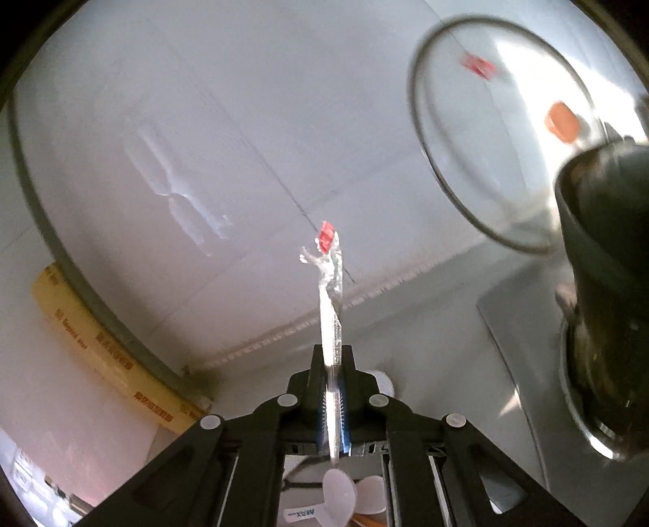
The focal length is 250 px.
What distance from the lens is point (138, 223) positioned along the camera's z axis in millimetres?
325

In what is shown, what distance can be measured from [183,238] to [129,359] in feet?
0.880

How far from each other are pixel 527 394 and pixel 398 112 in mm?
322

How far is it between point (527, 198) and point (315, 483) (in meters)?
0.463

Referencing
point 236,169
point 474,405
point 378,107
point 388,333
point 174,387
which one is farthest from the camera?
point 174,387

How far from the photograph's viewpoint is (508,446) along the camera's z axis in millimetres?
138

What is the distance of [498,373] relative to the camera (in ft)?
0.654

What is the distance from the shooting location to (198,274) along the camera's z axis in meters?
0.377

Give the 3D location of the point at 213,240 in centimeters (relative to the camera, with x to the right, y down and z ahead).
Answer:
(-17.2, -6.1, 34.2)

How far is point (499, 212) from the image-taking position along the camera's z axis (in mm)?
283

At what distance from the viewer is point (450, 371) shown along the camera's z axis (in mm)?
240

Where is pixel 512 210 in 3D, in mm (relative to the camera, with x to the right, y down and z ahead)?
(263, -101, 278)

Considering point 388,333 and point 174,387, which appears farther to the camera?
point 174,387

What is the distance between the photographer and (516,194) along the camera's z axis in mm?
267

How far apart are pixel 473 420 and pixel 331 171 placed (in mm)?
315

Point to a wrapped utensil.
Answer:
(332, 324)

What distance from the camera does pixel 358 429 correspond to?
6.7 cm
